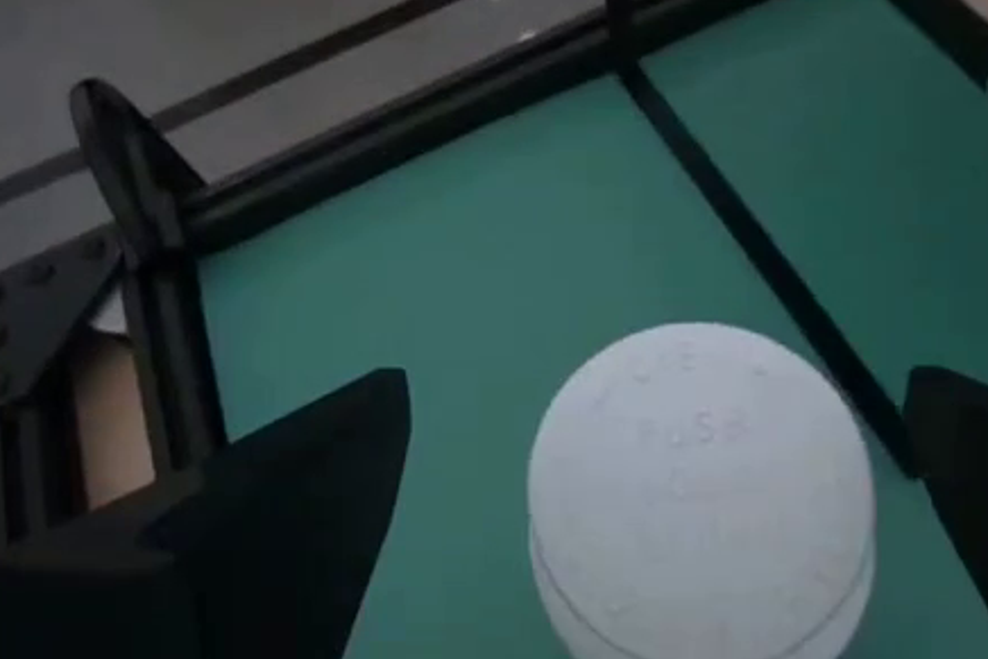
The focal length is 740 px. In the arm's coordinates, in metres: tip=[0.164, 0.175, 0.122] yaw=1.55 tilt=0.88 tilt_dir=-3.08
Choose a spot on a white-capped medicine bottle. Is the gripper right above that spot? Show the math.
White-capped medicine bottle: at (703, 490)
Going straight down, the gripper lands at: (661, 405)
Gap right in the image ~ 0.005 m
Gap up in the image ~ -0.013 m
Image right, in the arm's axes = (cos(yaw), sin(yaw)) = (cos(1.55), sin(1.55)) = (0.021, 1.000)
Image up, in the arm's axes = (-sin(yaw), cos(yaw)) = (-1.000, 0.021)
Move = gap right * image right + gap up * image up = 0.005 * (0.021, 1.000) + (-0.013) * (-1.000, 0.021) = (0.013, 0.005) m
Goal = tip + move = (0.164, 0.175) + (0.013, 0.005) = (0.177, 0.180) m
Distance to move = sqrt(0.013**2 + 0.005**2) = 0.014 m
Lined up (within 0.02 m)? 0.014 < 0.02, so yes
